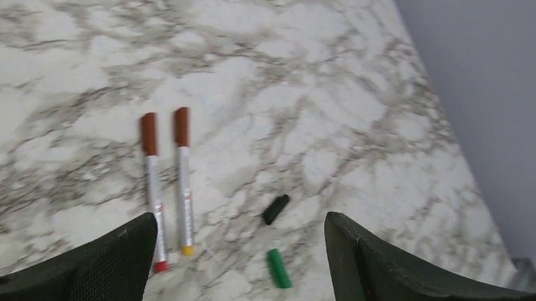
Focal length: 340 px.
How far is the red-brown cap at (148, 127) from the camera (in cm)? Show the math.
Real size ~ 3.9 cm
Edges: (148, 113), (149, 154)
Apparent size = sqrt((149 - 148)**2 + (154 - 113)**2) = 41 px
Depth = focal length * real size / apparent size = 340 * 3.9 / 41 = 32.3 cm
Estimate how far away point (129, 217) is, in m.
0.29
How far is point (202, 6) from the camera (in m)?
0.39
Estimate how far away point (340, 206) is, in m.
0.43
